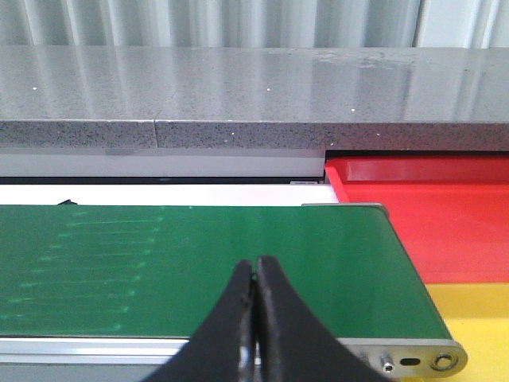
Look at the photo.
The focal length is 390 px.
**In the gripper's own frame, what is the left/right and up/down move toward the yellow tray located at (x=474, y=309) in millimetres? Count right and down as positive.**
+182, +146

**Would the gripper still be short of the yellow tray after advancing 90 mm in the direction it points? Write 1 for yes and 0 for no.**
1

